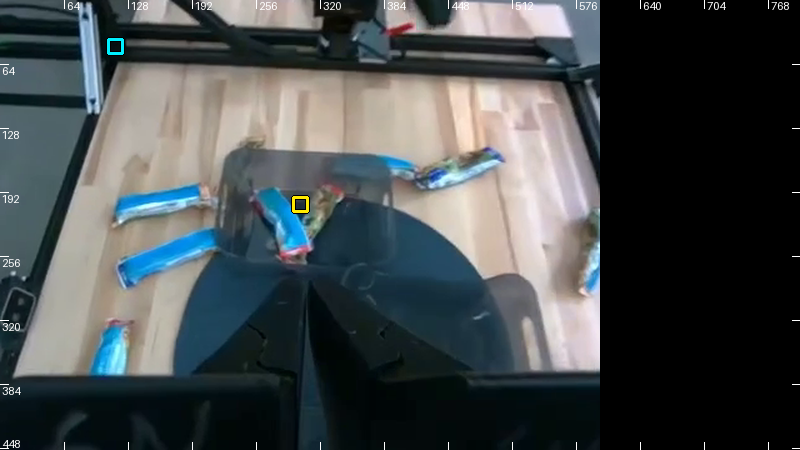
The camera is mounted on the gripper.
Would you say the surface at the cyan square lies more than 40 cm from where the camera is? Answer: Yes
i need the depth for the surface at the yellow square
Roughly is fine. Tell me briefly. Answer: About 54 cm from the camera.
